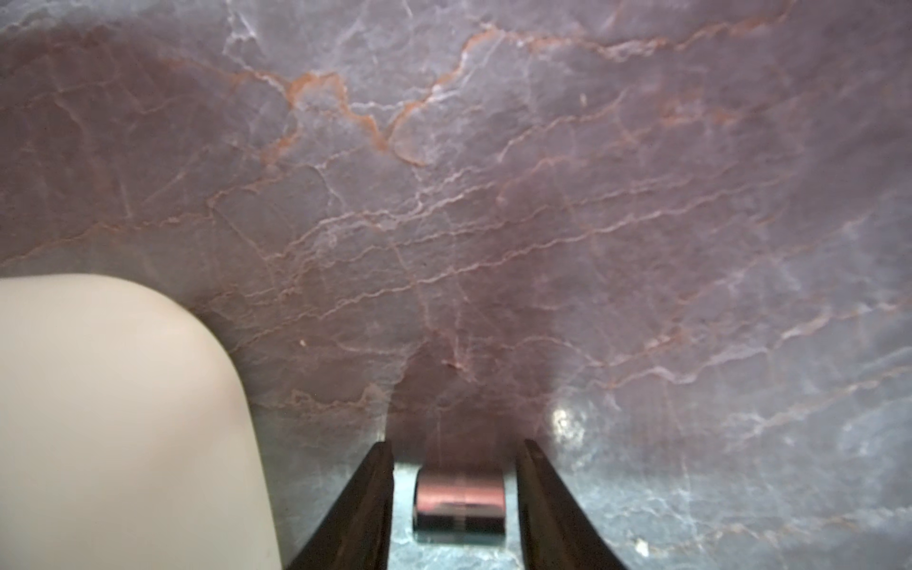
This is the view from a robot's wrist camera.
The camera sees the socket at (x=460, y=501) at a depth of 9 centimetres.
